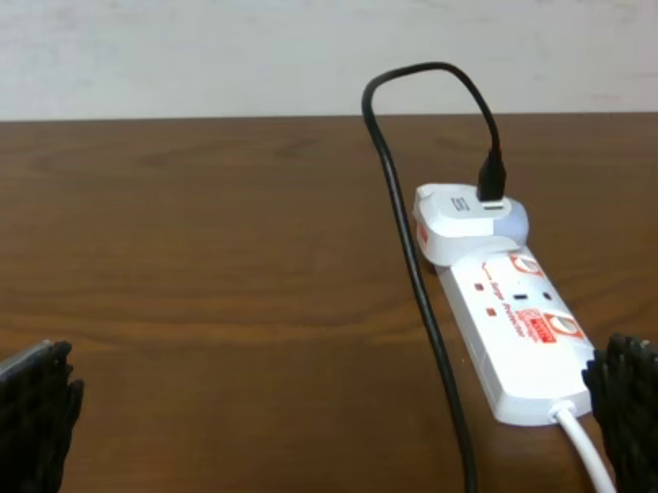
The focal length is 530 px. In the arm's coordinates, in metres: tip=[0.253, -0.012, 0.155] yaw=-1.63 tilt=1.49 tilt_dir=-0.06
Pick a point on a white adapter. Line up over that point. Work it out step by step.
White adapter: at (464, 213)
Where the gripper would land: below the picture
Error right in the picture ≈ 0.096 m
Error up in the picture ≈ 0.247 m
Picture right, in the arm's axes = (cos(yaw), sin(yaw)) = (cos(-1.63), sin(-1.63)) = (-0.059, -0.998)
Picture up, in the arm's axes = (-sin(yaw), cos(yaw)) = (0.998, -0.059)
Move = error right · picture right + error up · picture up = 0.096 · (-0.059, -0.998) + 0.247 · (0.998, -0.059) = (0.241, -0.110) m
Target = tip + move = (0.253, -0.012) + (0.241, -0.110) = (0.494, -0.122) m
Length of the move = √(0.241² + (-0.110)²) = 0.265 m
Lined up before the move (within 0.02 m)? 0.265 ≥ 0.02, so no
